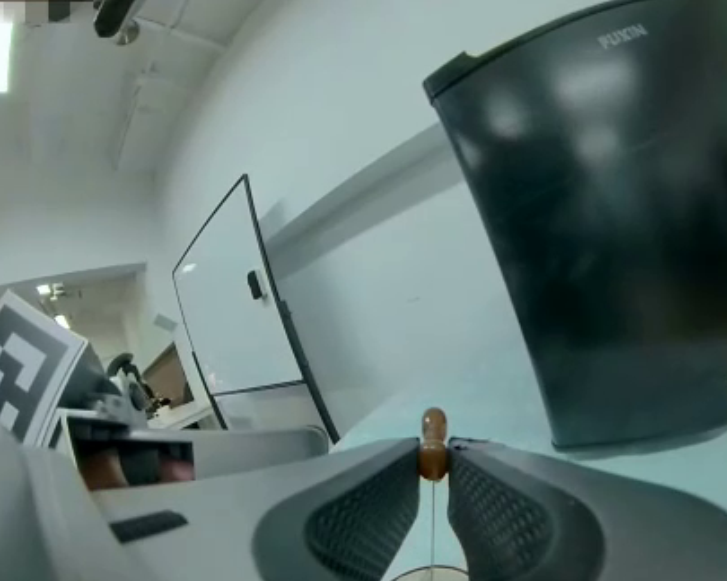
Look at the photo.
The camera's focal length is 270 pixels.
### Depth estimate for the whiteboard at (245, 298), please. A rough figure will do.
about 47in

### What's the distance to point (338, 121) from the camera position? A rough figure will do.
about 38in

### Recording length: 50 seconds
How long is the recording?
50 seconds

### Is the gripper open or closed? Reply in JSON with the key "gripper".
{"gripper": "closed"}

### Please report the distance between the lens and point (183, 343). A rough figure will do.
about 97in

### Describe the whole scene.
The view is tilted and shows a white-walled room, with a gripper's two dark textured fingers at the bottom holding a small brown, rounded wooden piece. A large black appliance-like box stands on the right, and a framed board on a stand is against the wall. On the left are a black-and-white patterned marker and an opening with some equipment beyond it.

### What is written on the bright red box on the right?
The box on the right is black, not red, and it reads "FUXIN".

